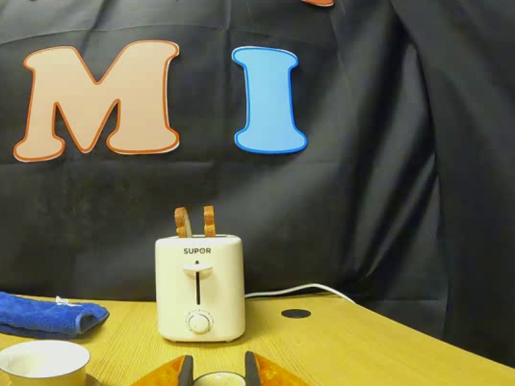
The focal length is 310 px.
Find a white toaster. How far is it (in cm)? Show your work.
Position in the image: (198, 263)
Edge pixels: (156, 287), (242, 285)
Apparent span = √((242 - 156)² + (287 - 285)²) = 86 px
Physical span ≈ 13.2 cm
Distance = focal length · physical span / apparent span = 310 · 13.2 / 86 = 47.6 cm
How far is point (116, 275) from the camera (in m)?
0.719
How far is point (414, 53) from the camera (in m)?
0.726
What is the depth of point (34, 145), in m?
0.630
